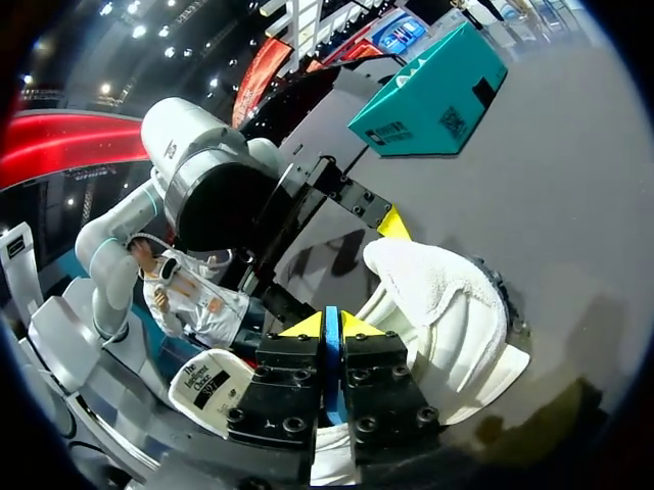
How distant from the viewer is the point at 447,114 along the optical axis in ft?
0.86

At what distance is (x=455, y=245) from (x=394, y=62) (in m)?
3.12

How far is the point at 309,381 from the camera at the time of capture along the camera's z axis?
0.07m

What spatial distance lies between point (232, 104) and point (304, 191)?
6.87 metres

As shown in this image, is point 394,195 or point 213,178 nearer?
point 213,178

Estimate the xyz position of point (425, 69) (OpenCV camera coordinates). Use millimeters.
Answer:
(146, -252, 232)

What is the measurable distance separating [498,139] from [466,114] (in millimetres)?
80

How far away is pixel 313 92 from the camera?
225.3 centimetres

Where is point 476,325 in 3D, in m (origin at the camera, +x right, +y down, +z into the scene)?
(0.063, 0.038, 0.072)

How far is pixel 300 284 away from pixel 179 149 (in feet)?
1.48

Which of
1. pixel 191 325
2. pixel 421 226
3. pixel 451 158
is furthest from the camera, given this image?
pixel 191 325

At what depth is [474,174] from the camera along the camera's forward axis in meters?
0.23

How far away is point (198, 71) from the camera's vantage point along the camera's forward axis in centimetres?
373.2

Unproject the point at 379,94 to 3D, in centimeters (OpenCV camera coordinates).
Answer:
(15.4, -43.4, 55.0)

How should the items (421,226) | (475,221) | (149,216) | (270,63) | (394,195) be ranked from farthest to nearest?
(270,63)
(149,216)
(394,195)
(421,226)
(475,221)

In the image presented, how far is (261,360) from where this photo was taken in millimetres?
74

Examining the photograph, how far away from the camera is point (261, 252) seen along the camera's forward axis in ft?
0.57

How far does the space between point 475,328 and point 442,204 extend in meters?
0.23

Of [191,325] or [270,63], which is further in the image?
[270,63]

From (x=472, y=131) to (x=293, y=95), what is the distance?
255.9cm

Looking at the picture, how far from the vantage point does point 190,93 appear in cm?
407.3

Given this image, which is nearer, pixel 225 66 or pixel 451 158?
pixel 451 158

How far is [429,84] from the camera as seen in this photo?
0.24 meters
